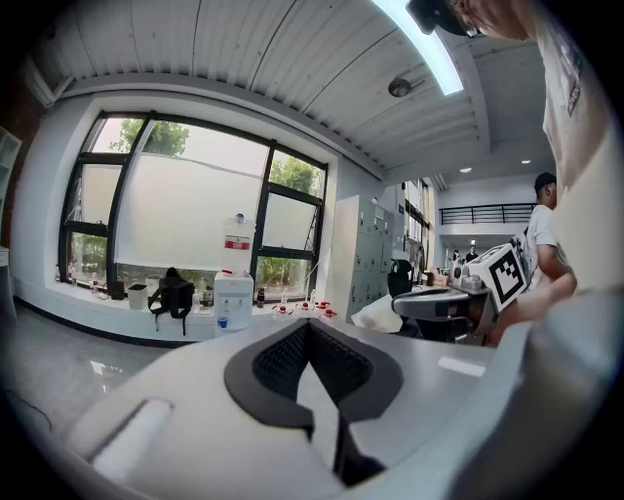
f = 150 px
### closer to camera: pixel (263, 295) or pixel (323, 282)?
Pixel (263, 295)

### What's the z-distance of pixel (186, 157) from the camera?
~1.26 metres

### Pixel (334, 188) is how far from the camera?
~2.08 metres

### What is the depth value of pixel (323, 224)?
~2.22 metres

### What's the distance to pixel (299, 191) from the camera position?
~2.04 metres

